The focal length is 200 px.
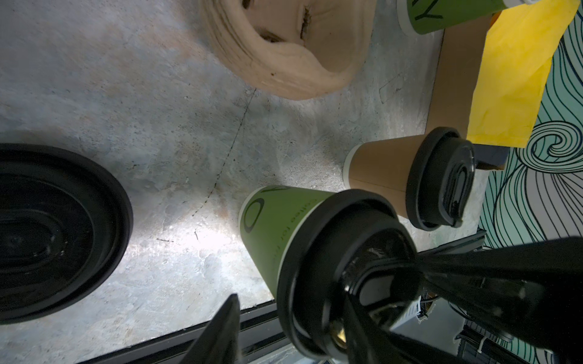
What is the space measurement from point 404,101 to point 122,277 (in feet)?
1.204

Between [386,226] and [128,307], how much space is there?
188mm

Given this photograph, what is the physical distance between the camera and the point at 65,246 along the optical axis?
0.355ft

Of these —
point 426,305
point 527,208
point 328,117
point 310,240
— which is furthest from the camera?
point 527,208

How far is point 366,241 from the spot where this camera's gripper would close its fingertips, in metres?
0.047

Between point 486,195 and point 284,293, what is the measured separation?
0.765 m

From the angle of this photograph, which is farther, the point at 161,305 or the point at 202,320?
the point at 202,320

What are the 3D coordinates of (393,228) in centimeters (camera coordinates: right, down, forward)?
(5.3, 1.9, 10.2)

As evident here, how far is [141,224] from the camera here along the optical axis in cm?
14.9

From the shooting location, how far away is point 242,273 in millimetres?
199

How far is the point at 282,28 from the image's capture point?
0.485 feet

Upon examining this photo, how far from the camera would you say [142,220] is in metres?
0.149

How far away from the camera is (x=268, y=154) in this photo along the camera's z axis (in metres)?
0.193

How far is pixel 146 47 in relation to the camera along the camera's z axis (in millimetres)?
135

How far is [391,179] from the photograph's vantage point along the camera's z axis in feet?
0.606

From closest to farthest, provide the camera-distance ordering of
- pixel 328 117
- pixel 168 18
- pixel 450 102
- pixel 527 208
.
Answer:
1. pixel 168 18
2. pixel 328 117
3. pixel 450 102
4. pixel 527 208

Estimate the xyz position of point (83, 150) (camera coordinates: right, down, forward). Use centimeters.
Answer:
(-12.7, -2.1, 12.7)

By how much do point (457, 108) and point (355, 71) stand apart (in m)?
0.252

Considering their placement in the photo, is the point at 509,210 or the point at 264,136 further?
the point at 509,210

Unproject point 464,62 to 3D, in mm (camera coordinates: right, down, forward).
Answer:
(251, -165, 288)

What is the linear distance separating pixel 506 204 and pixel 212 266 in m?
0.764

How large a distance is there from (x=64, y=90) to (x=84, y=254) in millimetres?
90

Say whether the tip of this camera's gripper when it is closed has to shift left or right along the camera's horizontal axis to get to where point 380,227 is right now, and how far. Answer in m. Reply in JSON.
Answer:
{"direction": "right", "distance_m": 0.045}

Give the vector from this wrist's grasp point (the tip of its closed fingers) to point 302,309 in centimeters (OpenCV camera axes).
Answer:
(0.8, -0.1, -0.5)

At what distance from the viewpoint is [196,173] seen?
16.3cm

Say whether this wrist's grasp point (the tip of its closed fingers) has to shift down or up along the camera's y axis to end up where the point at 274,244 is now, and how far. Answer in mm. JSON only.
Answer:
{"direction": "up", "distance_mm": 23}

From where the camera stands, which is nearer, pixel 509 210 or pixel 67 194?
pixel 67 194
